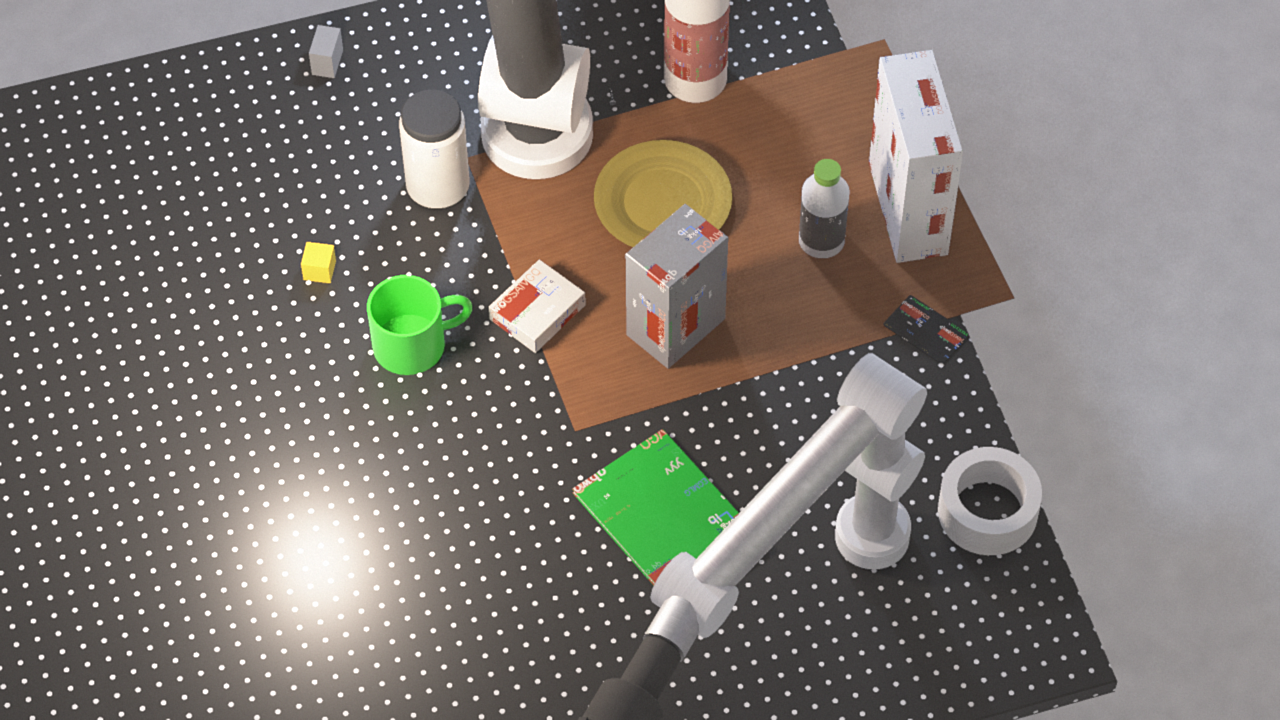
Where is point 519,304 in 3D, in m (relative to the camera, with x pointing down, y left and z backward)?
(-0.064, 0.138, -3.543)

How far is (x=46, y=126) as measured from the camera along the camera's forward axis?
3717mm

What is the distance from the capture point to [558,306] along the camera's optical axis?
3.542 meters

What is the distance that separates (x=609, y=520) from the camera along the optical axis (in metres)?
3.414

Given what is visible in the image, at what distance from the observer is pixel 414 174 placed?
3.600 meters

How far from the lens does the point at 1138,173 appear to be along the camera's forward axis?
465.9cm

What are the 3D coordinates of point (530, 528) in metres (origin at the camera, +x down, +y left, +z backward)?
(0.186, 0.121, -3.419)

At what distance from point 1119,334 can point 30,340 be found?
1692 millimetres

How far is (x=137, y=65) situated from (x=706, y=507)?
0.928 m

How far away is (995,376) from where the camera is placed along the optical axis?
4466 millimetres

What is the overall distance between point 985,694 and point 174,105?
1221 mm

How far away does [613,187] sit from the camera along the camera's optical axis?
365.3cm

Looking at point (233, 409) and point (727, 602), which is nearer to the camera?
point (727, 602)

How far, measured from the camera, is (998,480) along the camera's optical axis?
3.442 metres

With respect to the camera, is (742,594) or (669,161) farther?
(669,161)

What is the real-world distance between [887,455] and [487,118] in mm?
751

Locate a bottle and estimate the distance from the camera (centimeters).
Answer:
(824, 211), 353.1 centimeters

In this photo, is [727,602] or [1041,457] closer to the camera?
[727,602]
